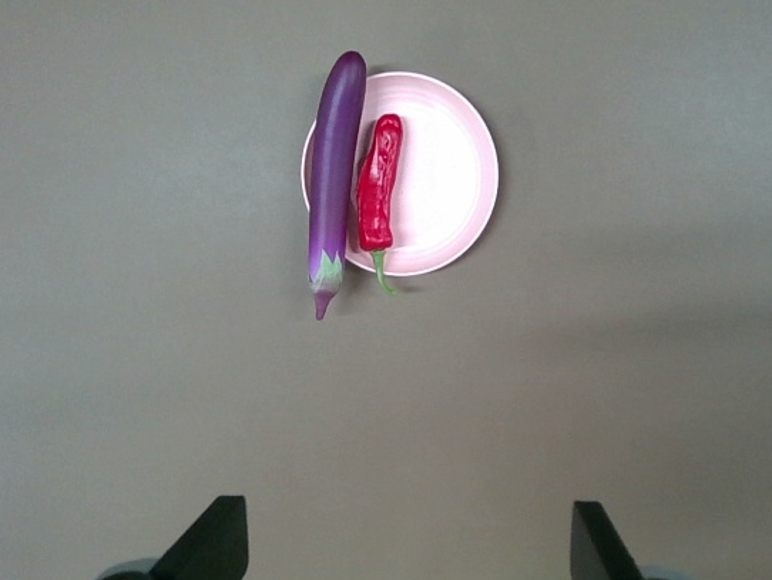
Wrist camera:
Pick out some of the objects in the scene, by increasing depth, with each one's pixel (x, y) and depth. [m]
- purple eggplant: [341, 106], 0.498 m
- red chili pepper: [379, 170], 0.536 m
- pink plate: [446, 185], 0.572 m

